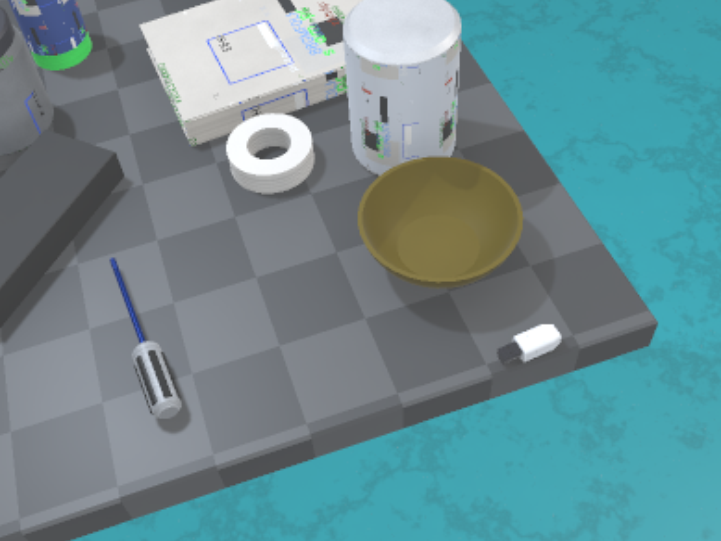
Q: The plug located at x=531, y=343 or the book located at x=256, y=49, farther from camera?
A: book
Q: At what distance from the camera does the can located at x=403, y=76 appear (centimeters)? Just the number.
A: 52.6
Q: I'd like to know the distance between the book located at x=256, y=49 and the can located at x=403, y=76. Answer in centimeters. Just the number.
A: 17.9
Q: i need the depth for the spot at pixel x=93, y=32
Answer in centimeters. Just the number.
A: 72.5
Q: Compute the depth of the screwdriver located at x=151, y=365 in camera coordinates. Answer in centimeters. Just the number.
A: 50.3
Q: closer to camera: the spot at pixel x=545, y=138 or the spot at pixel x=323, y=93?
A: spot at pixel x=323, y=93
